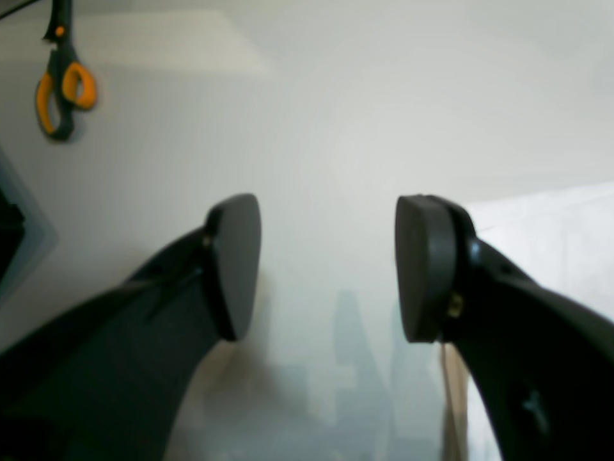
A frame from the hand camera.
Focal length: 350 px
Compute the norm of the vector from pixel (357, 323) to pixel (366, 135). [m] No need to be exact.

I get 0.14m.

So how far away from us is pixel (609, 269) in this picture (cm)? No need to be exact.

It's roughly 18cm from the lens.

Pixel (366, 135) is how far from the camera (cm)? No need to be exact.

About 25cm.

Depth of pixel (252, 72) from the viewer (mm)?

About 313mm.

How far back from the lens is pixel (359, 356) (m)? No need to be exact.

About 0.24m.

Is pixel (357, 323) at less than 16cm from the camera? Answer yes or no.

no

